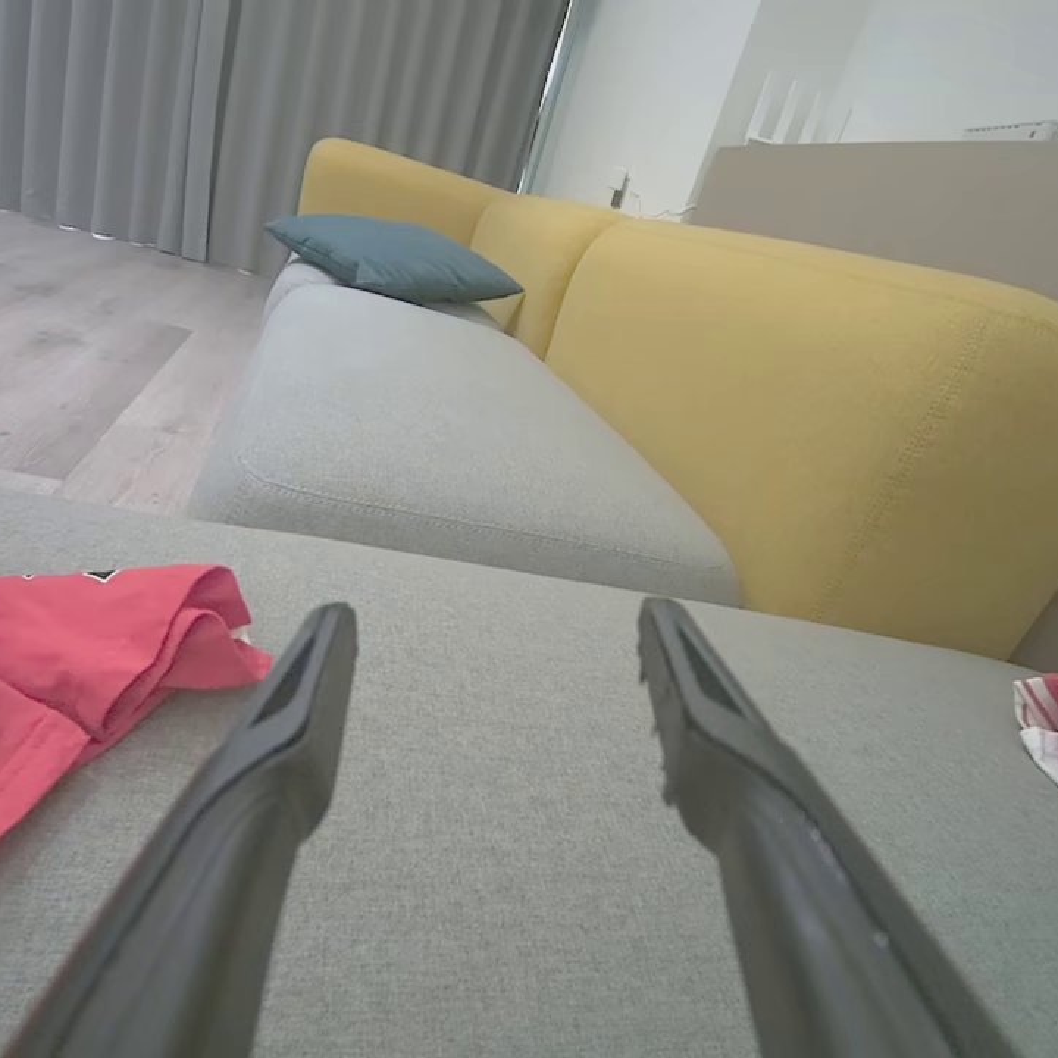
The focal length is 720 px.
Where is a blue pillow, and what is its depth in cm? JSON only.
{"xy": [391, 259], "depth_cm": 162.8}
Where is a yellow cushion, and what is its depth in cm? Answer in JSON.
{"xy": [886, 413], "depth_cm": 68.7}
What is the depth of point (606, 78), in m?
2.589
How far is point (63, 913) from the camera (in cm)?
20.7
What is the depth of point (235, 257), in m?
3.441
